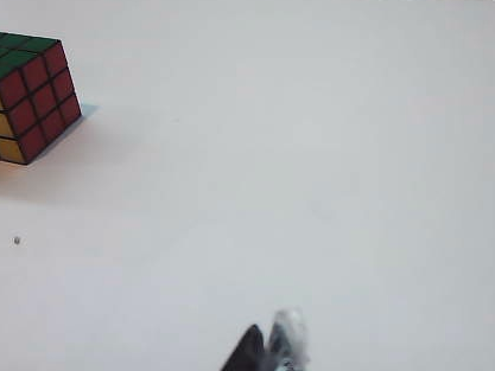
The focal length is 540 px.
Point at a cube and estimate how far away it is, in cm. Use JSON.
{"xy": [5, 100], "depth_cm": 30.5}
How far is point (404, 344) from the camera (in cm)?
23.2
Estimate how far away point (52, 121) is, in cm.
34.4
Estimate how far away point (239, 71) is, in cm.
42.6
